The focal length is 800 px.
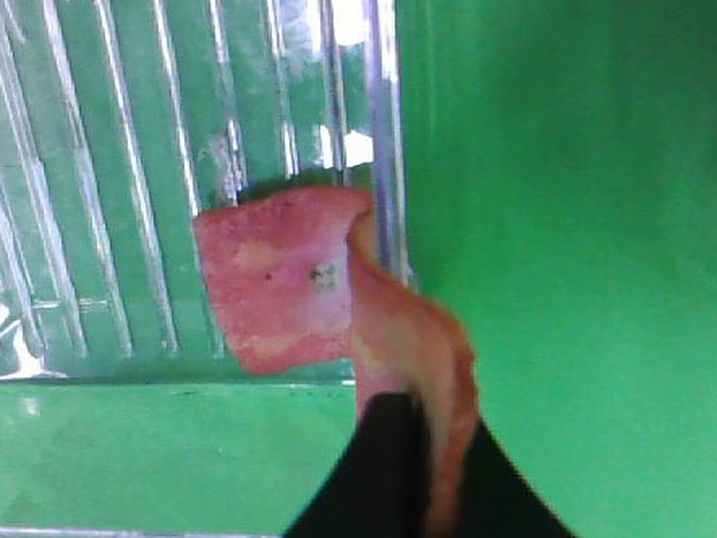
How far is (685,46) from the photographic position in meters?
0.145

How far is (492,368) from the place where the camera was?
183 mm

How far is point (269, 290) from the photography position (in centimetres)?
17.4

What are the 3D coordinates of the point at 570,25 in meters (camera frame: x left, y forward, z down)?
(-0.040, 0.147, -0.046)

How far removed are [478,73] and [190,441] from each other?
116mm

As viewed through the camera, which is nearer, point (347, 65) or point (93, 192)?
point (347, 65)

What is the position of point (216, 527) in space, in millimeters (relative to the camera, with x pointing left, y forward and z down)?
(37, 216, 67)

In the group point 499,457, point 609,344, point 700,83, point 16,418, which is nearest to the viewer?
point 499,457

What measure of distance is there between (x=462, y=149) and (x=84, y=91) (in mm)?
78

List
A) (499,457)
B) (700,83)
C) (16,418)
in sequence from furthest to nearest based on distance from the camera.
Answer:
(16,418) > (700,83) > (499,457)

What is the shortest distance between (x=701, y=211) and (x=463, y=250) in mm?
49

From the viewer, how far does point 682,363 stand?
6.90 inches

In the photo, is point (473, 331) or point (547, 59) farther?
point (473, 331)

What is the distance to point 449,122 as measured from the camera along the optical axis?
159 mm

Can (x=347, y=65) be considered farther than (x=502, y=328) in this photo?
No

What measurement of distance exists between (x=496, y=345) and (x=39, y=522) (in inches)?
5.24

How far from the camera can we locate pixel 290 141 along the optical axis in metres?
0.165

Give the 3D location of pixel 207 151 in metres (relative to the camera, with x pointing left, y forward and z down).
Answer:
(0.031, 0.169, -0.025)

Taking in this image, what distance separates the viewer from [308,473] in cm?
20.4

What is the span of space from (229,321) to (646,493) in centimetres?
10.8

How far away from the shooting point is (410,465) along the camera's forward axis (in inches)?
3.85

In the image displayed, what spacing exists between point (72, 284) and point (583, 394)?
0.392ft

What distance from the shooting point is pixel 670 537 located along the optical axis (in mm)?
197
